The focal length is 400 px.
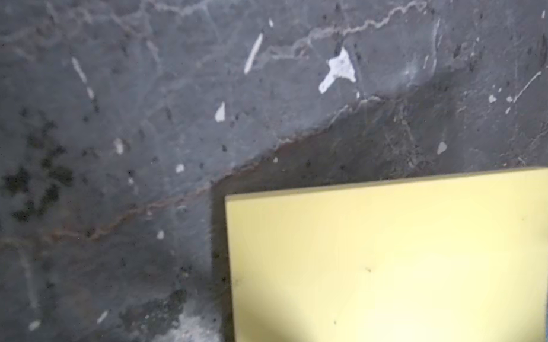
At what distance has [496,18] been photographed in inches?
4.58

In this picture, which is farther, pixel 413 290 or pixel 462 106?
pixel 462 106

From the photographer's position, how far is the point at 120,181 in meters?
0.068

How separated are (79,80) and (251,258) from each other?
0.139ft

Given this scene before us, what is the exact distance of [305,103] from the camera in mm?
86

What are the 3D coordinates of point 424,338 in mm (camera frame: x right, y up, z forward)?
(34, -36, 88)

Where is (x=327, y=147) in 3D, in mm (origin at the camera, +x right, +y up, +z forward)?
(12, 5, 91)

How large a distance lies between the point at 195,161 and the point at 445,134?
0.244ft

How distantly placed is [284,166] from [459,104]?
0.199 feet

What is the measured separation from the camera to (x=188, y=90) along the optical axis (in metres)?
0.072

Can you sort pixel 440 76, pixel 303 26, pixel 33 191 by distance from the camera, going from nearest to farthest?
pixel 33 191, pixel 303 26, pixel 440 76

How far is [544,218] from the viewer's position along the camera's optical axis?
88 millimetres

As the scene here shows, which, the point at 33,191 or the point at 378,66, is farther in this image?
the point at 378,66

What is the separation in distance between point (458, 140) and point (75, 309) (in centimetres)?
10.5

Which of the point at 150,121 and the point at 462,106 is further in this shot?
the point at 462,106

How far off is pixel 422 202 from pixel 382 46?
0.118 feet

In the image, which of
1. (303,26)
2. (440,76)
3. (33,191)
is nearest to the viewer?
(33,191)

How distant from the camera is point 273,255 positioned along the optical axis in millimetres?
80

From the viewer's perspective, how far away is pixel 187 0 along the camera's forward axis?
0.069m

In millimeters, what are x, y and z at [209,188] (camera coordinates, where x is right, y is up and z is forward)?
(-12, -3, 77)

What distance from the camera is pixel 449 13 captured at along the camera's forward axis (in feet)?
0.345

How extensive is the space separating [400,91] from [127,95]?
0.066 metres

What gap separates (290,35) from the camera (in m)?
0.081
